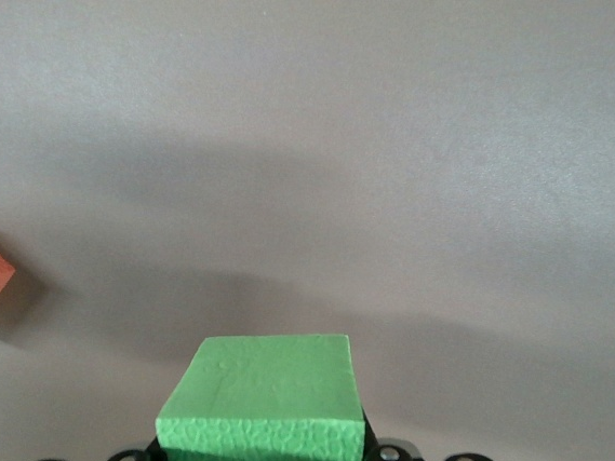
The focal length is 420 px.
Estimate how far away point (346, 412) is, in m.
0.12
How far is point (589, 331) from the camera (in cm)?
24.5
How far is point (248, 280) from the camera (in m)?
0.27
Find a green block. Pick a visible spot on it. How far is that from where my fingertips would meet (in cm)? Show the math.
Where the fingertips would meet: pixel (272, 413), depth ≈ 16.4 cm
Green block: pixel (259, 426), depth ≈ 11.6 cm
Forward = object depth − fingertip depth = 11.6 − 16.4 = -4.8 cm
Right of the fingertips ≈ 0.0 cm
Down from the fingertips ≈ -1.4 cm
Total distance = √(forward² + right² + down²) = √((-4.8)² + 0.0² + (-1.4)²) = 5.0 cm
